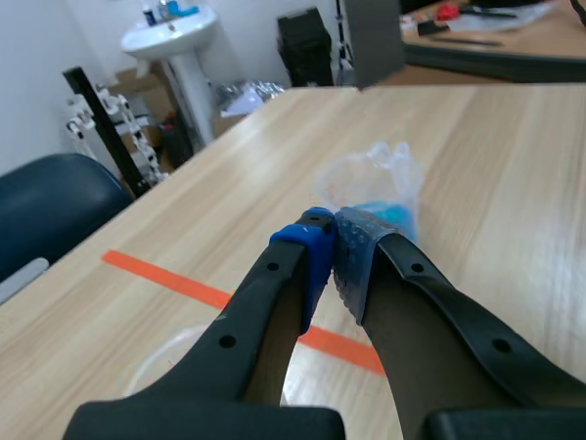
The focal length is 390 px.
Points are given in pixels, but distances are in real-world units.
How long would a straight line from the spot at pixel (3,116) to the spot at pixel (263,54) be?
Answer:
1.56 metres.
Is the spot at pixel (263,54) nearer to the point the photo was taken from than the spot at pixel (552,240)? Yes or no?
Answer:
No.
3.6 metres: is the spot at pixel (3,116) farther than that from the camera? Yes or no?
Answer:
No.
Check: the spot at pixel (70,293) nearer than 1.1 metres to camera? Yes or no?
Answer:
Yes.
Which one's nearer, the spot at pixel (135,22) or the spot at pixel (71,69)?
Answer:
The spot at pixel (71,69).
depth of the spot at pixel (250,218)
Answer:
0.49 metres.
